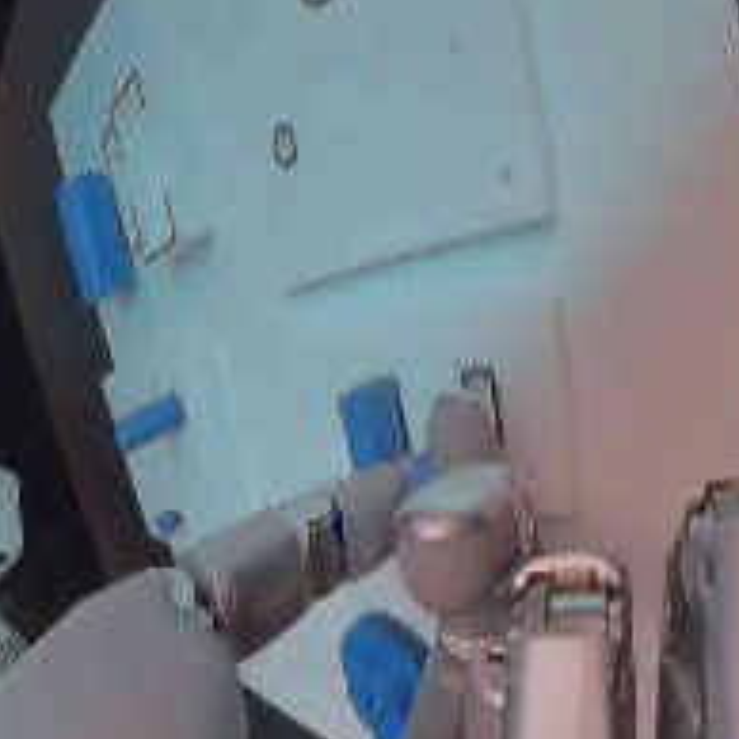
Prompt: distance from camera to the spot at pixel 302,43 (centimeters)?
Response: 16.5cm

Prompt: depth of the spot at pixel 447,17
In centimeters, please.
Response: 13.1cm

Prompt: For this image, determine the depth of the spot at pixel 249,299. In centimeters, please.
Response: 22.0cm

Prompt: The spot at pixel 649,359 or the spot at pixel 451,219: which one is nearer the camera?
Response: The spot at pixel 649,359

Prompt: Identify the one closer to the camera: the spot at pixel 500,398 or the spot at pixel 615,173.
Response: The spot at pixel 615,173

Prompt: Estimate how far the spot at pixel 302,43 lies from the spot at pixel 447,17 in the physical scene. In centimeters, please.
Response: 5.6cm

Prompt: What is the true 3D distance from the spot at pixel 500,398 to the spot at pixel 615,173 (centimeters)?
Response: 6.0cm

